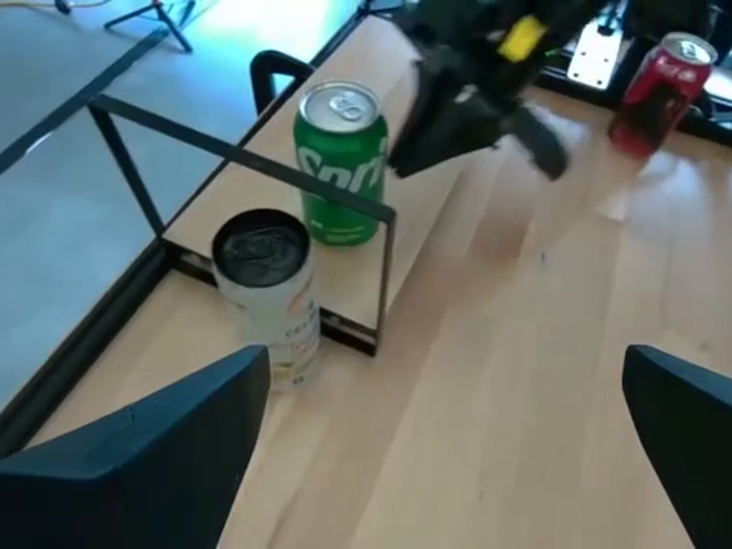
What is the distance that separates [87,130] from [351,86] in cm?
173.0

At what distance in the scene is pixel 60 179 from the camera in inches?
63.20

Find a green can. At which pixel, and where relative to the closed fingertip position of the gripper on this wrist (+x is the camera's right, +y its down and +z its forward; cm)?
(342, 170), offset (-3.2, -8.9, 22.0)

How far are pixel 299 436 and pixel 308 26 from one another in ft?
7.373

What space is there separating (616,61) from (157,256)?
613 mm

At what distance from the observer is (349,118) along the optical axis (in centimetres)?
32.3

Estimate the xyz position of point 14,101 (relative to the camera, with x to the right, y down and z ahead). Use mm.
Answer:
(-1278, -630, 1864)

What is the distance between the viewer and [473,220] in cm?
49.8

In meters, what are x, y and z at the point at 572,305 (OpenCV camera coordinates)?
(0.192, 0.029, 0.446)

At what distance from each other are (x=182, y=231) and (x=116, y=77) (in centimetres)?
189.8

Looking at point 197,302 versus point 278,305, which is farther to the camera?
point 197,302

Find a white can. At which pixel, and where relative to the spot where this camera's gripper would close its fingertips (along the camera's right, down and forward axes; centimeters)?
(270, 290), offset (-6.7, -1.2, 15.9)

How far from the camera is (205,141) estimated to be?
0.290 meters

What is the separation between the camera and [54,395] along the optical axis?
37.5 cm

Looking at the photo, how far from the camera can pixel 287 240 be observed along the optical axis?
28.2cm

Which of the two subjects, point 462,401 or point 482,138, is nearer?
point 482,138

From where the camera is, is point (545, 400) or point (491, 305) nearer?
point (545, 400)

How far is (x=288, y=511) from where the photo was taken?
0.343 metres

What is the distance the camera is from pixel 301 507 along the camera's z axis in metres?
0.345
